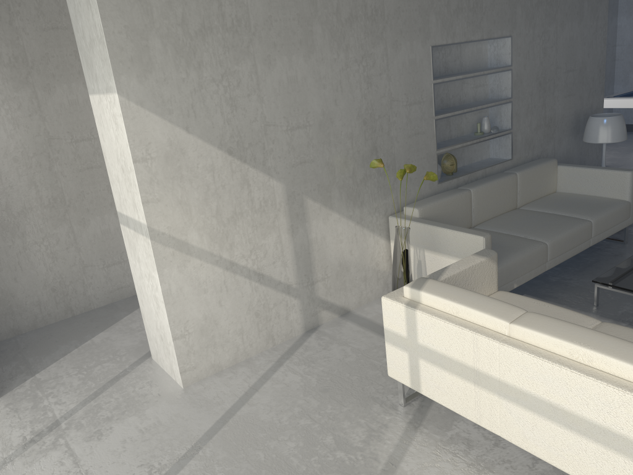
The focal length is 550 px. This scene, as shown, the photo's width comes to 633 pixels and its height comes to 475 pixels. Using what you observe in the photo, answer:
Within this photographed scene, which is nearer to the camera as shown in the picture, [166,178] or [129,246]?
[166,178]

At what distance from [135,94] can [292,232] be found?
1.22 m

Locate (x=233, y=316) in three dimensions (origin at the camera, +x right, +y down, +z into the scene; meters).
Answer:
(-0.49, 0.47, 3.25)

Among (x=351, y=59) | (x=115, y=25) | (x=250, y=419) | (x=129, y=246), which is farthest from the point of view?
(x=351, y=59)

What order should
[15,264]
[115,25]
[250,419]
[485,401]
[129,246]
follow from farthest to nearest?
[15,264], [129,246], [250,419], [115,25], [485,401]

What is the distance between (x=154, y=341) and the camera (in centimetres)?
335

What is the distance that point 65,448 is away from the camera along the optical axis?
274cm

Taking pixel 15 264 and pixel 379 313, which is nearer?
pixel 379 313

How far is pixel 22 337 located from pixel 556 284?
3.87m

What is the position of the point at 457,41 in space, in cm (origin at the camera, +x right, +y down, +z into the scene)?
(102, -142, 396)

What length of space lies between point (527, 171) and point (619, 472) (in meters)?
2.94

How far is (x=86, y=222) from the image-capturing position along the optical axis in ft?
13.9

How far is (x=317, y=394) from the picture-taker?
115 inches

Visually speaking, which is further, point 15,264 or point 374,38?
point 15,264

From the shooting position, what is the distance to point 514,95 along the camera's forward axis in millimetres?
4471

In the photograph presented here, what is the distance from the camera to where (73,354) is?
3.69m

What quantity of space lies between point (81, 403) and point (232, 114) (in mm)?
1834

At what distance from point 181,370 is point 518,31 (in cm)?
359

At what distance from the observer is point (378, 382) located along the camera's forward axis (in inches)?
117

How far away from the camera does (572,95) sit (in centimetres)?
500

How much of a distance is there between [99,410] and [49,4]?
2766 millimetres

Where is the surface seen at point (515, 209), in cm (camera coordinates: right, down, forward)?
(157, -22, 433)

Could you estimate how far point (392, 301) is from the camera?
2545 mm
